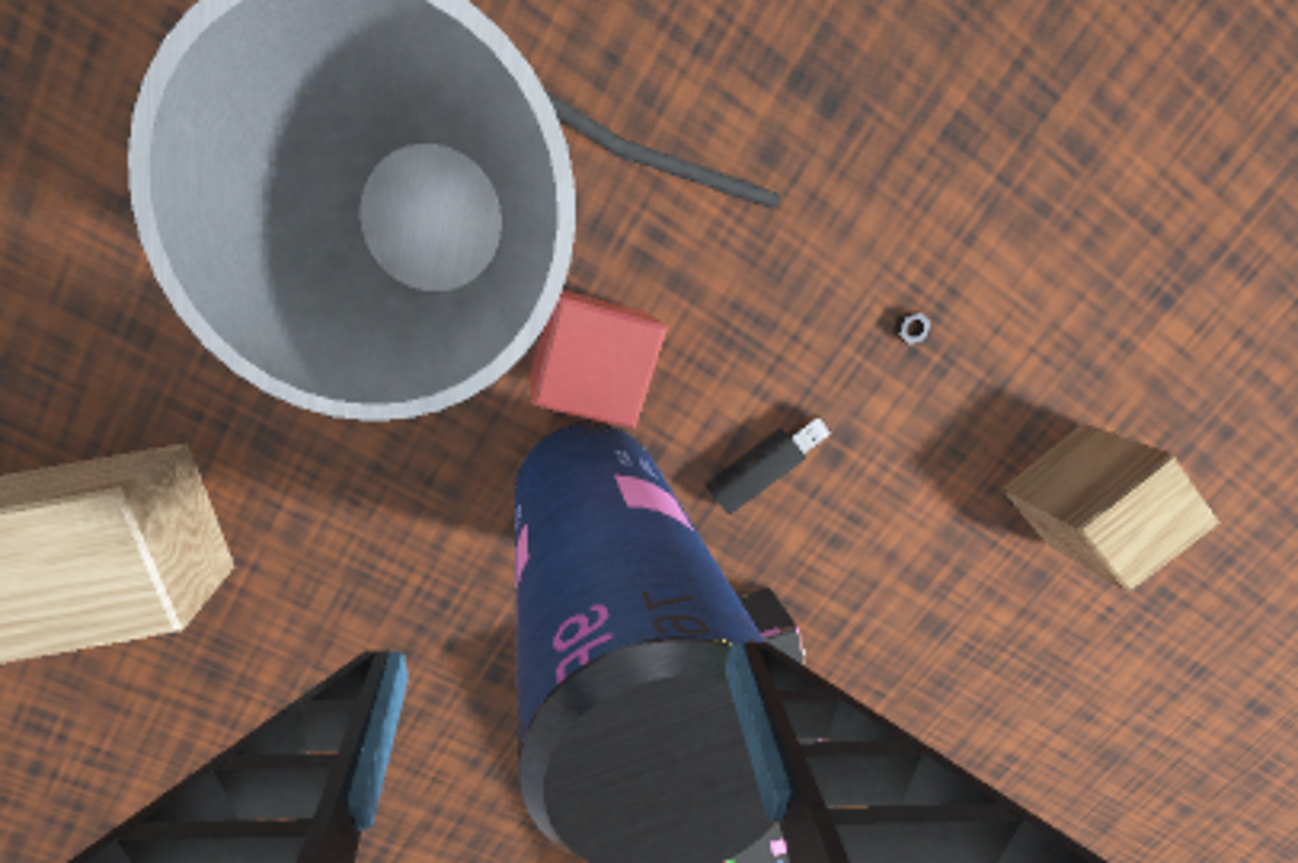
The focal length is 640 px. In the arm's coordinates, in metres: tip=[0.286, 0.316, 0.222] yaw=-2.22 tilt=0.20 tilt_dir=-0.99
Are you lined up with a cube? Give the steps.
Cube: pixel (596, 359)
Spot straight below the gripper: (532, 399)
Error right in the picture ~ 0.018 m
Error up in the picture ~ 0.020 m
Picture right, in the arm's axes = (cos(yaw), sin(yaw)) = (cos(-2.22), sin(-2.22)) = (-0.605, -0.797)
Picture up, in the arm's axes = (-sin(yaw), cos(yaw)) = (0.797, -0.605)
Move = error right * picture right + error up * picture up = 0.018 * (-0.605, -0.797) + 0.020 * (0.797, -0.605) = (0.005, -0.026) m
New position = tip + move = (0.286, 0.316) + (0.005, -0.026) = (0.291, 0.290) m
Distance to move = sqrt(0.005**2 + (-0.026)**2) = 0.026 m
Lined up (within 0.02 m)? 0.026 >= 0.02, so no
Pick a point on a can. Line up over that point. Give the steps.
Can: pixel (625, 666)
Spot straight below the gripper: (532, 399)
Error right in the picture ~ 0.010 m
Error up in the picture ~ -0.012 m
Picture right, in the arm's axes = (cos(yaw), sin(yaw)) = (cos(-2.22), sin(-2.22)) = (-0.605, -0.797)
Picture up, in the arm's axes = (-sin(yaw), cos(yaw)) = (0.797, -0.605)
Move = error right * picture right + error up * picture up = 0.010 * (-0.605, -0.797) + (-0.012) * (0.797, -0.605) = (-0.016, -0.001) m
New position = tip + move = (0.286, 0.316) + (-0.016, -0.001) = (0.270, 0.315) m
Distance to move = sqrt((-0.016)**2 + (-0.001)**2) = 0.016 m
Lined up to begin with (within 0.02 m)? 0.016 < 0.02, so yes
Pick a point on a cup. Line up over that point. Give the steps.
Cup: pixel (353, 186)
Spot straight below the gripper: (532, 399)
Error right in the picture ~ -0.050 m
Error up in the picture ~ 0.070 m
Picture right, in the arm's axes = (cos(yaw), sin(yaw)) = (cos(-2.22), sin(-2.22)) = (-0.605, -0.797)
Picture up, in the arm's axes = (-sin(yaw), cos(yaw)) = (0.797, -0.605)
Move = error right * picture right + error up * picture up = -0.050 * (-0.605, -0.797) + 0.070 * (0.797, -0.605) = (0.086, -0.003) m
New position = tip + move = (0.286, 0.316) + (0.086, -0.003) = (0.372, 0.313) m
Distance to move = sqrt(0.086**2 + (-0.003)**2) = 0.086 m
Lined up to begin with (within 0.02 m)? 0.086 >= 0.02, so no
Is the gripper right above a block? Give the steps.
Block: pixel (33, 564)
Spot straight below the gripper: (532, 399)
Error right in the picture ~ -0.148 m
Error up in the picture ~ -0.032 m
Picture right, in the arm's axes = (cos(yaw), sin(yaw)) = (cos(-2.22), sin(-2.22)) = (-0.605, -0.797)
Picture up, in the arm's axes = (-sin(yaw), cos(yaw)) = (0.797, -0.605)
Move = error right * picture right + error up * picture up = -0.148 * (-0.605, -0.797) + (-0.032) * (0.797, -0.605) = (0.064, 0.137) m
New position = tip + move = (0.286, 0.316) + (0.064, 0.137) = (0.350, 0.453) m
Distance to move = sqrt(0.064**2 + 0.137**2) = 0.151 m
Lined up (within 0.02 m)? 0.151 >= 0.02, so no
